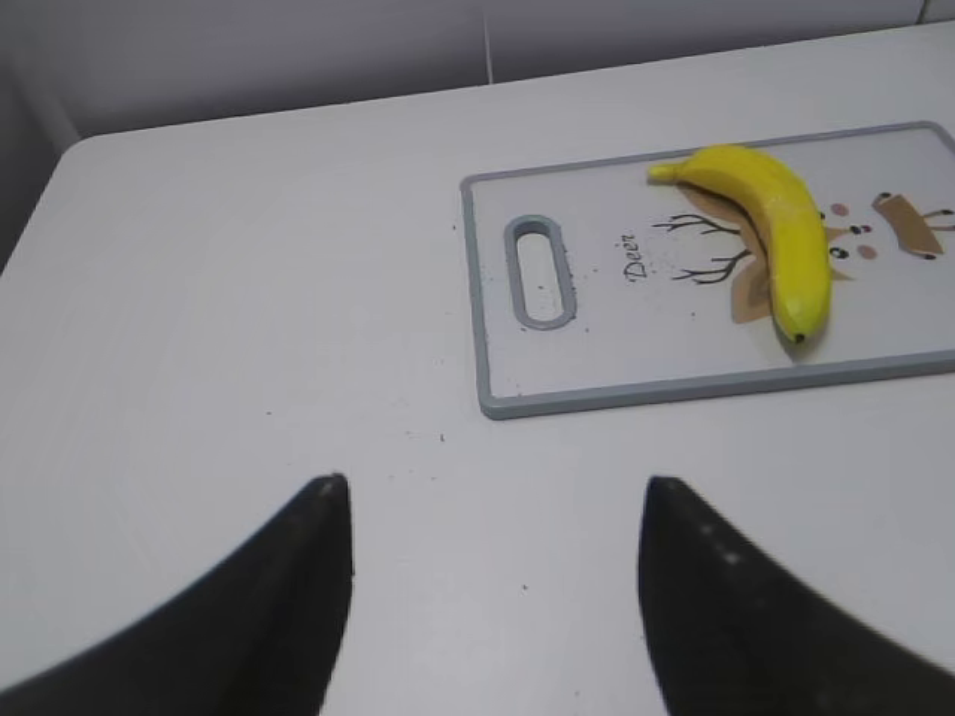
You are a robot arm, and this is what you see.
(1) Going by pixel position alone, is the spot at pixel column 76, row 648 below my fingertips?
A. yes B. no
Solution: A
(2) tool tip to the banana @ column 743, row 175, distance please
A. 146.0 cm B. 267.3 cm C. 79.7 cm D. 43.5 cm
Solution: D
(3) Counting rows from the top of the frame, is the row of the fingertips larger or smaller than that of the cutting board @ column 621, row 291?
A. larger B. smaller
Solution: A
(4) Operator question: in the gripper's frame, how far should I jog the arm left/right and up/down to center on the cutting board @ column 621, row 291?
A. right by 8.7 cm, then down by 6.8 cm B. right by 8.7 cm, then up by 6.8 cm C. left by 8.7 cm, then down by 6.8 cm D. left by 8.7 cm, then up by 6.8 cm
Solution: A
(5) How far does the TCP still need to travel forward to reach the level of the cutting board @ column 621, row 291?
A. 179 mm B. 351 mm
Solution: B
